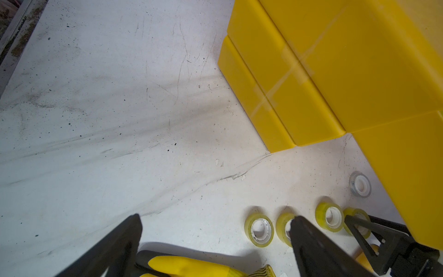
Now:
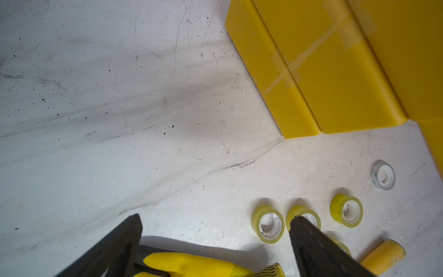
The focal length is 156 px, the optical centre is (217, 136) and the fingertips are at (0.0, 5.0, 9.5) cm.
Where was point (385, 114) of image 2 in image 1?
[330, 128]
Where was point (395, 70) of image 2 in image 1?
[330, 99]
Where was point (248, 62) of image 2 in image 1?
[237, 91]
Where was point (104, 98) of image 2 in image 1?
[119, 122]
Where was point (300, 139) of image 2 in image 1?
[283, 153]
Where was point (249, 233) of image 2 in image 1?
[243, 239]
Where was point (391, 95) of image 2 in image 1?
[332, 115]
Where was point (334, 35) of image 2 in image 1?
[291, 75]
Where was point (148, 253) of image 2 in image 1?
[152, 256]
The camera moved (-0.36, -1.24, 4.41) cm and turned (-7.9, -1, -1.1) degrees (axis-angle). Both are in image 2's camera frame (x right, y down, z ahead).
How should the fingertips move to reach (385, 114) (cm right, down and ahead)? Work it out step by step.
Same point in image 1: (330, 128)
Lens distortion: small
Corrected for the turn = (330, 128) rotated by (7.9, 1, 1.1) degrees = (336, 108)
Parallax in x = 336 − 385 = -49 px
Pixels from centre = 336 − 217 = 119 px
Depth = (focal length × move right − pixels from centre × move ahead) ÷ parallax = (156 × (-0.36) − 119 × 4.41) ÷ (-49) = (-56.16 − 524.79) ÷ (-49) = -580.95 ÷ (-49) = 11.9 cm
Right of the camera = (x − centre x) × depth ÷ focal length = (385 − 217) × 11.9 ÷ 156 = 12.8 cm
Down from the camera = (y − centre y) × depth ÷ focal length = (114 − 136) × 11.9 ÷ 156 = -1.7 cm
Offset = (right, down, depth) − fingertips = (12.8, -1.7, 11.9) − (0.0, 5.0, 9.5) = (12.8, -6.7, 2.4) cm
Between the fingers? no
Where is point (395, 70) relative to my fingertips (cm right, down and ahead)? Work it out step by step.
Same point in image 1: (330, 99)
Lens distortion: small
Corrected for the turn = (330, 99) rotated by (7.9, 1, 1.1) degrees = (340, 77)
Parallax in x = 340 − 395 = -55 px
Pixels from centre = 340 − 217 = 123 px
Depth = (focal length × move right − pixels from centre × move ahead) ÷ parallax = (156 × (-0.36) − 123 × 4.41) ÷ (-55) = (-56.16 − 542.43) ÷ (-55) = -598.59 ÷ (-55) = 10.9 cm
Right of the camera ≈ 12.5 cm
Down from the camera ≈ -4.3 cm
Offset = (right, down, depth) − fingertips = (12.5, -4.3, 10.9) − (0.0, 5.0, 9.5) = (12.5, -9.3, 1.4) cm
Between the fingers? no
